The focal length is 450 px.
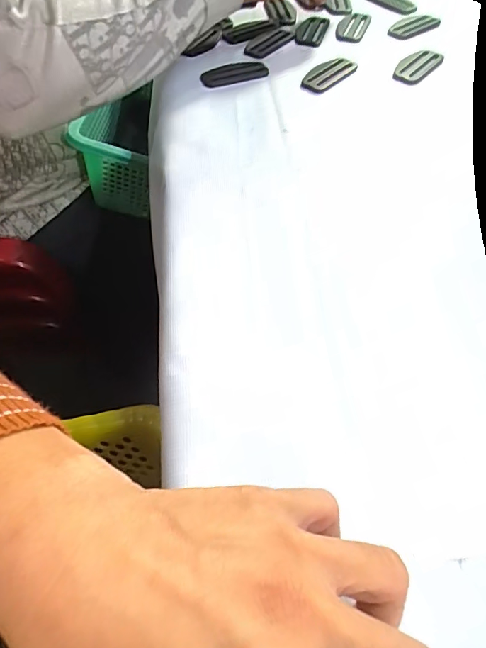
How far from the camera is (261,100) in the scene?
39.6cm

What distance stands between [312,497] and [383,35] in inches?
19.17

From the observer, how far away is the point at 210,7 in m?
0.389

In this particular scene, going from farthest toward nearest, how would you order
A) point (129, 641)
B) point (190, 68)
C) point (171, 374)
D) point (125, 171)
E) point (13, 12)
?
point (125, 171)
point (190, 68)
point (13, 12)
point (171, 374)
point (129, 641)

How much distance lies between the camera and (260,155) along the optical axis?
1.114 feet

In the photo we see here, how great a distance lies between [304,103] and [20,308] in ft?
1.277

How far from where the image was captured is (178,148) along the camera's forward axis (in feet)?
1.154

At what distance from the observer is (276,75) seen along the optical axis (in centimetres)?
42.5

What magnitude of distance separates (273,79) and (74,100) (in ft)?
0.598

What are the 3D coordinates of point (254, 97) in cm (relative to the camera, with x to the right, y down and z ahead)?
(1.0, -20.1, 40.1)

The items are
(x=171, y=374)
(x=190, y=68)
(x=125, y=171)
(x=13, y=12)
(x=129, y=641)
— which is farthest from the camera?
(x=125, y=171)

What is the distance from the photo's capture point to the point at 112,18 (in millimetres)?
332

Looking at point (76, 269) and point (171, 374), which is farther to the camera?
point (76, 269)

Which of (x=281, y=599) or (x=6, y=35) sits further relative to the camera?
(x=6, y=35)

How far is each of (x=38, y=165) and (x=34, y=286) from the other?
133 millimetres

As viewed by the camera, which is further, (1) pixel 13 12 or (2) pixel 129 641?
(1) pixel 13 12

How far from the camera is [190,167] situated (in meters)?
0.335

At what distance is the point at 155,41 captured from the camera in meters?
0.365

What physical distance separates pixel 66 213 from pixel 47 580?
481mm

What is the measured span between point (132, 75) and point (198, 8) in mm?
81

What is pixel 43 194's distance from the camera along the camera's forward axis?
52.5 centimetres

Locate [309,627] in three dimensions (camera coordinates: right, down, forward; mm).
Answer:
(17, 80, 118)

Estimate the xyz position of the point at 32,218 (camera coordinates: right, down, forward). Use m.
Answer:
(-0.243, -0.122, 0.522)
